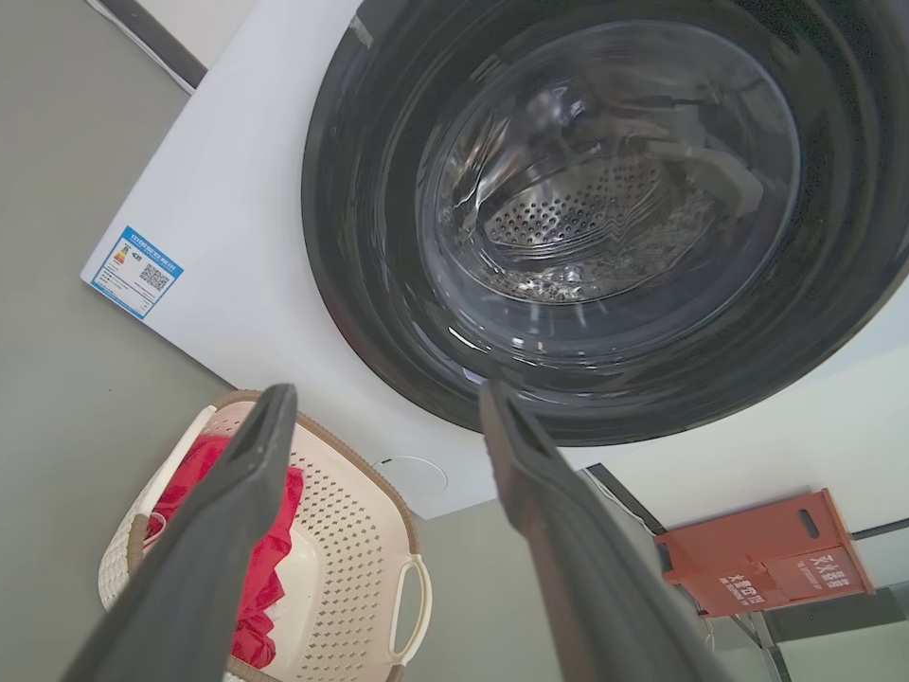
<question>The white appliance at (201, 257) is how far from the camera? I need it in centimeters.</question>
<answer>47.6cm</answer>
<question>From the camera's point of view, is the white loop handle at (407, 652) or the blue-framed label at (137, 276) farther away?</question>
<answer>the blue-framed label</answer>
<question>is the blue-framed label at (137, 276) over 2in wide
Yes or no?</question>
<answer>yes</answer>
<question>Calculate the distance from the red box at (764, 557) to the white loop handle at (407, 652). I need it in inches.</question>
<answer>50.4in</answer>
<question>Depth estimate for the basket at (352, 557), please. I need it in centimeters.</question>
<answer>56.5cm</answer>
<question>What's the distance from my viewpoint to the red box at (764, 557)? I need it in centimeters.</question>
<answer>118.6cm</answer>
